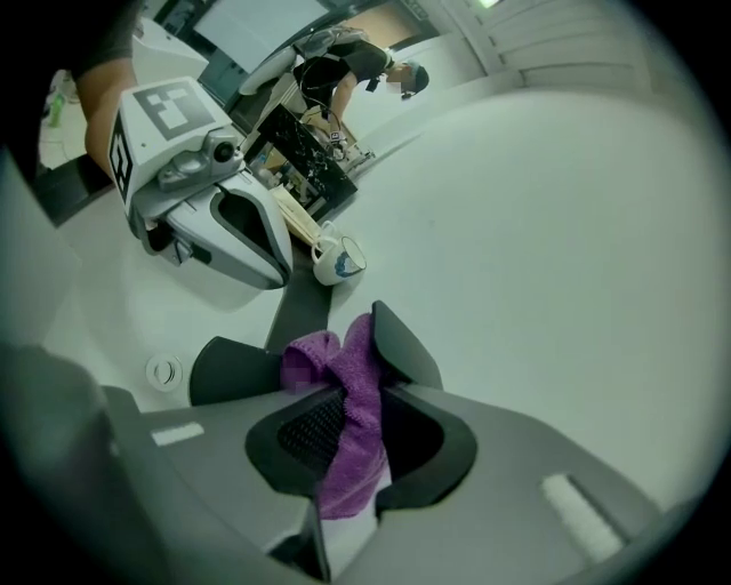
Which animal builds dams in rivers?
The beaver
What distance separates the spot at column 501, row 256 from the camera? Use a full sentence.
Along the camera's viewing axis, the spot at column 501, row 256 is 18.5 cm out.
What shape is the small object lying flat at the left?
A round ring
Give me the depth of the purple cloth at column 342, row 367. Use a full sentence.
The distance from the camera to the purple cloth at column 342, row 367 is 9.9 cm.
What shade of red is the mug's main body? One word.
White
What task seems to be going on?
A gripper is holding a cloth, perhaps to wipe something such as the mug or the table.
